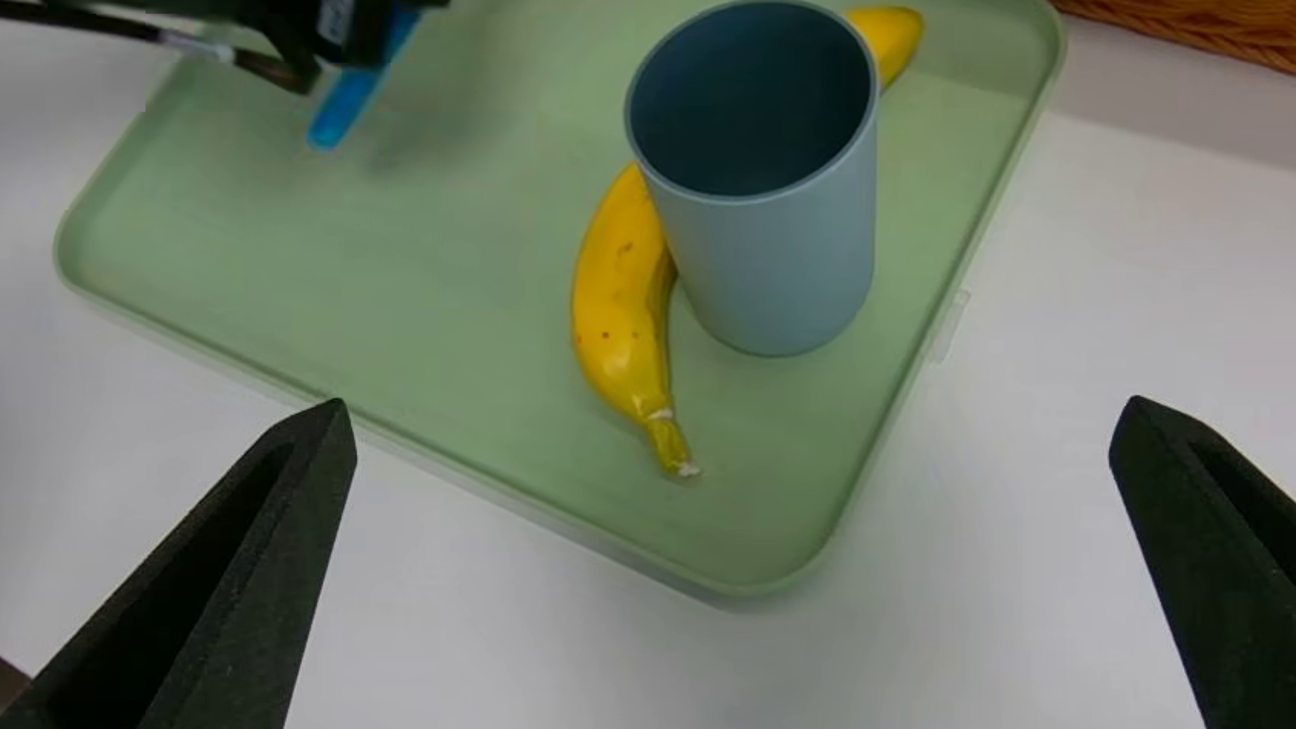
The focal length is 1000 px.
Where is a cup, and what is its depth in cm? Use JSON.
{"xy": [754, 94], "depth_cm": 31.6}
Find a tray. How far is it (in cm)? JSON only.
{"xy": [360, 265], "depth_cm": 41.8}
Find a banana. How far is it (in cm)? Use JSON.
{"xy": [625, 270], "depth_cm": 34.9}
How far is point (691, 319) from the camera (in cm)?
37.4
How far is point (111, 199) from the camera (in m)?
0.47
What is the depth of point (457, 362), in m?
0.39
